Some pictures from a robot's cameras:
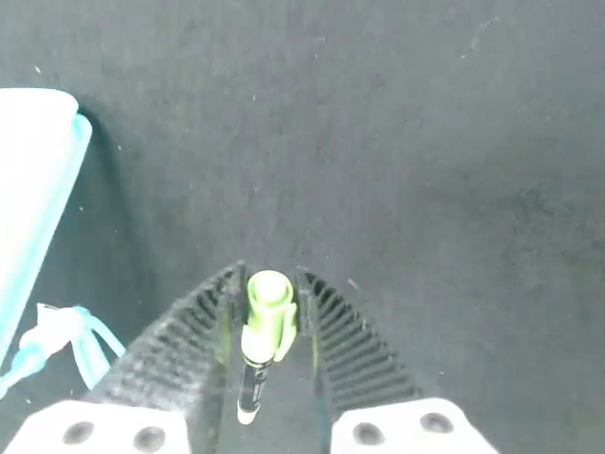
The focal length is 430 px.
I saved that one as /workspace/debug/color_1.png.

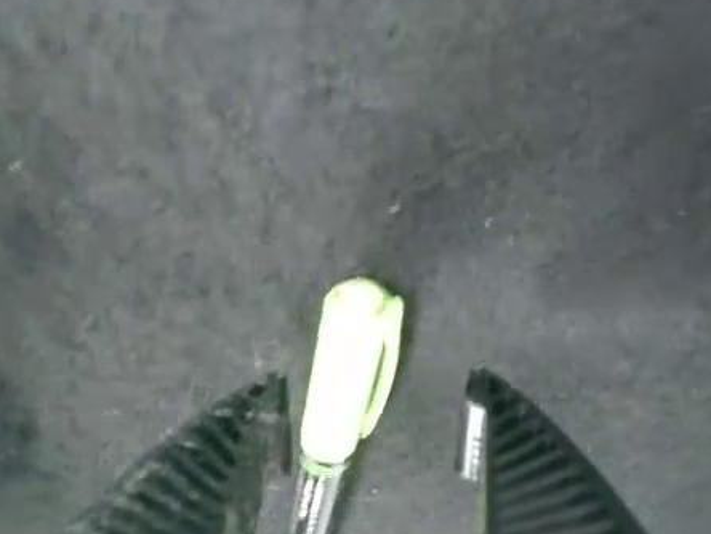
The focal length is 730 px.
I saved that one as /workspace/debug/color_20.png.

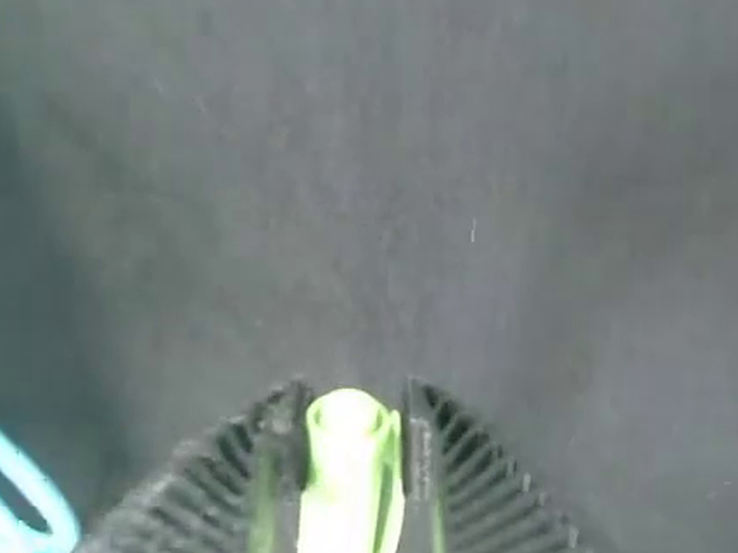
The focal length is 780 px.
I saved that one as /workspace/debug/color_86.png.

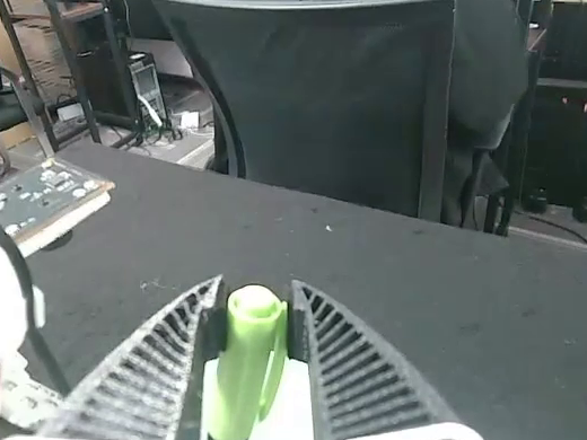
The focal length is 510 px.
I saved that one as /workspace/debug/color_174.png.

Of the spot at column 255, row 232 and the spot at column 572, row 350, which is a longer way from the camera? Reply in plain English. I'd go with the spot at column 255, row 232.
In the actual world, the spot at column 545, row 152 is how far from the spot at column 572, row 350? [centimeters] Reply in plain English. I'd say 118.6 centimetres.
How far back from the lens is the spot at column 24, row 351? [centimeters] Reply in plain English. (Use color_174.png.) Estimated at 40.8 centimetres.
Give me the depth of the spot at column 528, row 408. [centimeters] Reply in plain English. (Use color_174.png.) Estimated at 33.1 centimetres.
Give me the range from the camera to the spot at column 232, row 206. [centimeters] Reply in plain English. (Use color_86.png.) I'd estimate 21.0 centimetres.
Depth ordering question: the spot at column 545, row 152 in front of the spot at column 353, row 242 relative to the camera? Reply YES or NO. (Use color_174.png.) NO.
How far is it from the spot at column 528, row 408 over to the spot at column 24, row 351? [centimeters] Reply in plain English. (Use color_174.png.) Just about 37.2 centimetres.
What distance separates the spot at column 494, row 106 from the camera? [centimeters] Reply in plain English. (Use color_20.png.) Looks like 11.5 centimetres.
